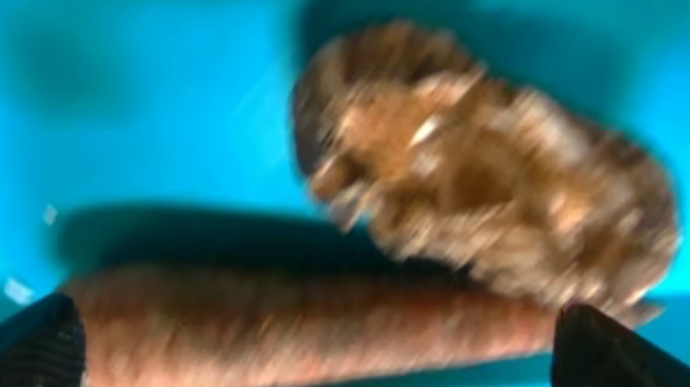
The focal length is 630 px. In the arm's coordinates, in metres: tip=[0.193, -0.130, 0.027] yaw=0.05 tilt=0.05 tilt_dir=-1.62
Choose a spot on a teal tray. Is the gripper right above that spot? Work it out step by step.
Teal tray: at (0, 77)
Spot straight below the gripper: (317, 185)
Gap right in the image ~ -0.059 m
Gap up in the image ~ 0.024 m
Image right, in the arm's axes = (cos(yaw), sin(yaw)) = (cos(0.05), sin(0.05)) = (0.999, 0.050)
Image up, in the arm's axes = (-sin(yaw), cos(yaw)) = (-0.050, 0.999)
Move = gap right * image right + gap up * image up = -0.059 * (0.999, 0.050) + 0.024 * (-0.050, 0.999) = (-0.060, 0.021) m
New position = tip + move = (0.193, -0.130) + (-0.060, 0.021) = (0.133, -0.109) m
Length of the move = sqrt((-0.060)**2 + 0.021**2) = 0.064 m
Lined up (within 0.02 m)? 0.064 >= 0.02, so no
